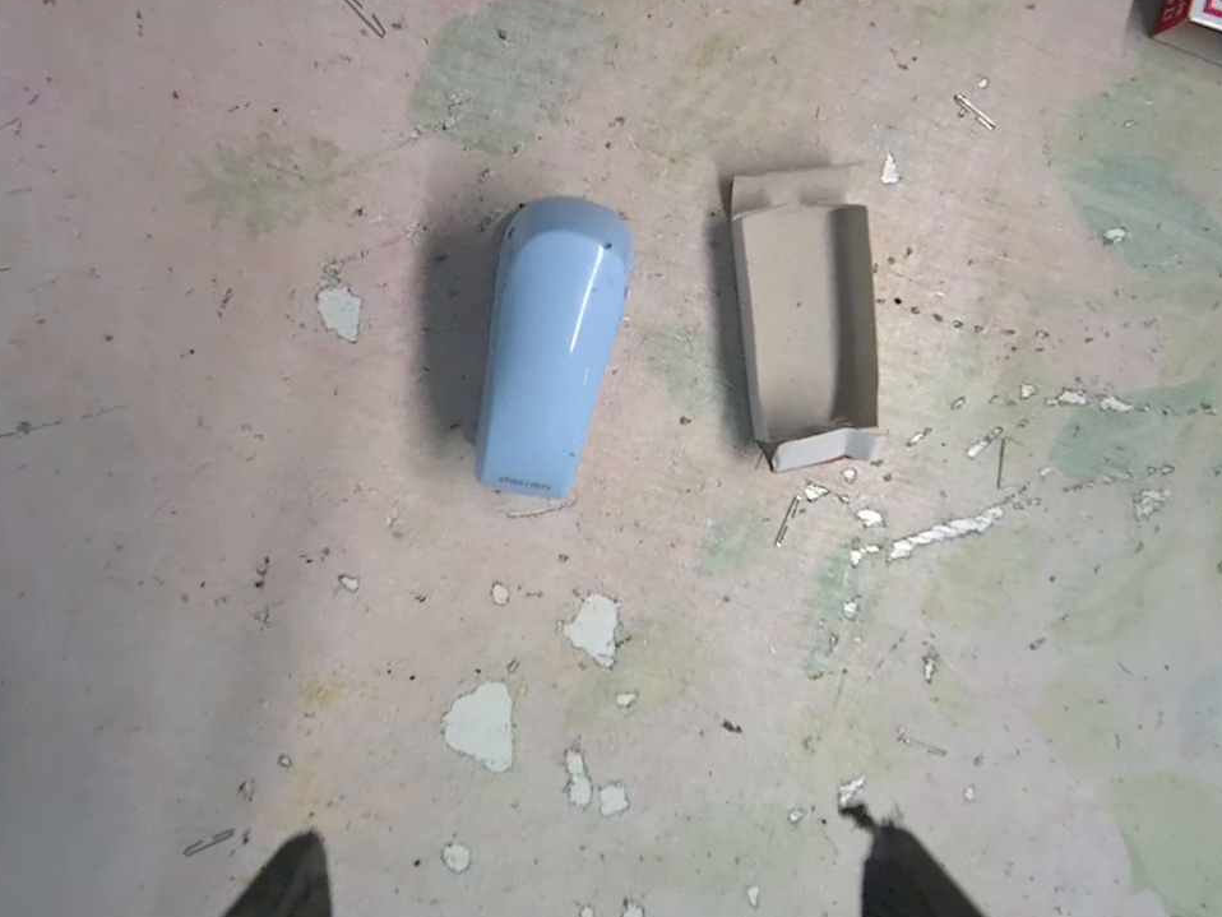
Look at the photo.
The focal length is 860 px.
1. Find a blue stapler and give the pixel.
(549,346)
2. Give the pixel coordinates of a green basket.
not visible
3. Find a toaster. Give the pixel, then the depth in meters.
not in view
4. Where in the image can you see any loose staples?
(364,12)
